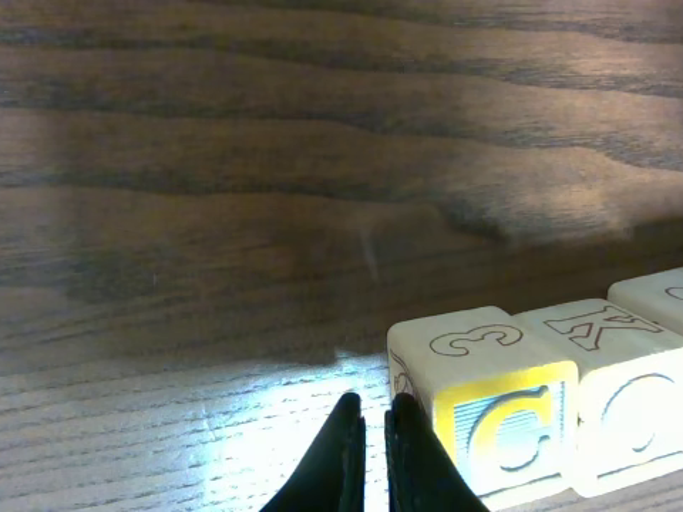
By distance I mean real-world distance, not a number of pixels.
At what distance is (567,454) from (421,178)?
64 mm

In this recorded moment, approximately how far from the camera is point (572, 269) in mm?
113

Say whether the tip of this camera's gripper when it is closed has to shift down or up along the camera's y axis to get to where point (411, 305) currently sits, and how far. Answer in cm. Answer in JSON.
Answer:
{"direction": "up", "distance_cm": 2.2}

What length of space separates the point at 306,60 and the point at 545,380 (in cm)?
7.7

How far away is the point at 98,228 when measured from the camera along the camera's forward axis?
93 millimetres

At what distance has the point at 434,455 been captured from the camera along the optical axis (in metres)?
0.07

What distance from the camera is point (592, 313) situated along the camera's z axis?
4.19 inches

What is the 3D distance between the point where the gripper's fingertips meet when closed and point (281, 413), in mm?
24

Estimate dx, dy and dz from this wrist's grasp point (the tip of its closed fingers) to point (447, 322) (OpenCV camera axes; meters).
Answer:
(0.019, -0.019, 0.009)

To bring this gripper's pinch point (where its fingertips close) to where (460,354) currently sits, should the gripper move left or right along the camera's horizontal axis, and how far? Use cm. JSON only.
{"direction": "right", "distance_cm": 1.8}

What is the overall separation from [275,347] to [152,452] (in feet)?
0.12

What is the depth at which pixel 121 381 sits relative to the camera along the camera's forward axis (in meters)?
0.10

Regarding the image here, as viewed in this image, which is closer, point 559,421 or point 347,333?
point 559,421

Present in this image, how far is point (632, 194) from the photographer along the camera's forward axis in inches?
4.39

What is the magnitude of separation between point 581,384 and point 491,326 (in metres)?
0.02

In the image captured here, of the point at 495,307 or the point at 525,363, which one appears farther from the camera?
the point at 495,307

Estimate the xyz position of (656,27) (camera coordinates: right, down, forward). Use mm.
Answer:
(74, -53, 102)

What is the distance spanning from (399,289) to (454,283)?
0.045 feet

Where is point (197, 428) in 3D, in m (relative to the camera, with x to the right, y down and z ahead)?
(-0.032, 0.039, 0.106)

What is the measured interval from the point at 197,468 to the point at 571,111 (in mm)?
120

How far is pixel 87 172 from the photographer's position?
9.0 cm

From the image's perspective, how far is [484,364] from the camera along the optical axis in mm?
85

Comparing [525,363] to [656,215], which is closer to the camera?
[525,363]

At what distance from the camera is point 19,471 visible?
0.333 ft

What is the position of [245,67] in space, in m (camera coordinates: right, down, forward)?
(-0.018, -0.036, 0.090)
